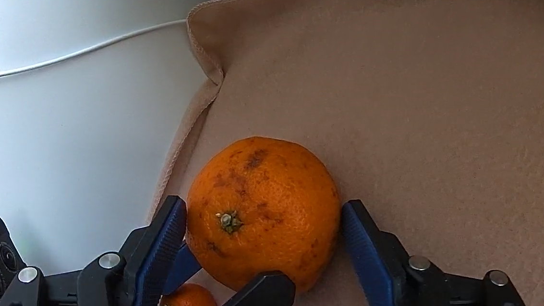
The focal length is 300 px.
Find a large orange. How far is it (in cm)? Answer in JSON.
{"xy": [263, 204], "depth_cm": 10.4}
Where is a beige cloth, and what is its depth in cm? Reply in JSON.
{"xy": [474, 107], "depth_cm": 9.5}
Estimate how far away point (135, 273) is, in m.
0.070
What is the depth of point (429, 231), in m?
0.096
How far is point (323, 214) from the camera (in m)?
0.106
